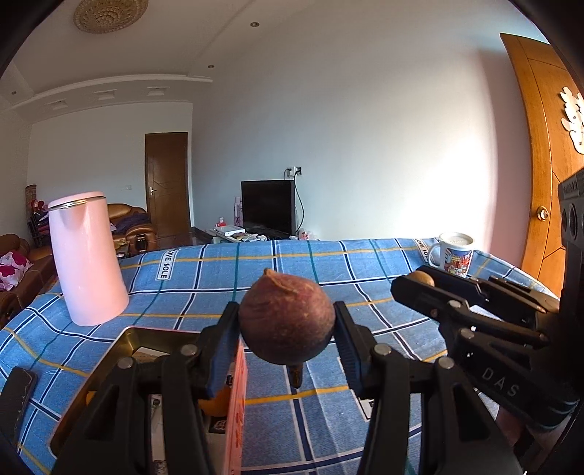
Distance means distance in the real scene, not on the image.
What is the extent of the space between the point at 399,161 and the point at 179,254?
1.256m

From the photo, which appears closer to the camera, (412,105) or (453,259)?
(453,259)

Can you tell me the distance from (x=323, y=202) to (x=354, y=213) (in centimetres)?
28.3

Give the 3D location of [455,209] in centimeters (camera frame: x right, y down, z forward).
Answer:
(92.1, -22.1, 93.7)

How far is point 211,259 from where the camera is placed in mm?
444

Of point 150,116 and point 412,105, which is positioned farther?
point 150,116

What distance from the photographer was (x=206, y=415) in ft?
0.509

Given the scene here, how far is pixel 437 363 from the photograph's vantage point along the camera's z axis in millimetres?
61

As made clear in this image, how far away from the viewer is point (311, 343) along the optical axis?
89 millimetres

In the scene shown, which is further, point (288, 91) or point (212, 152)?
point (212, 152)

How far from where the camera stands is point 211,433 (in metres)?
0.138

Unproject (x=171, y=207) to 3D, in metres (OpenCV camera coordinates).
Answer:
(-2.231, -0.835, 3.914)

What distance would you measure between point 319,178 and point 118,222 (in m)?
3.018

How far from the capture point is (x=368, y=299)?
1.196ft

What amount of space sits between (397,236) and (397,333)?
114.5 centimetres

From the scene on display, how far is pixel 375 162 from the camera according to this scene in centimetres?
125.8

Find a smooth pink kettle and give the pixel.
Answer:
(88, 259)

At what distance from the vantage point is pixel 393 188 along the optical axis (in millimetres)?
1208
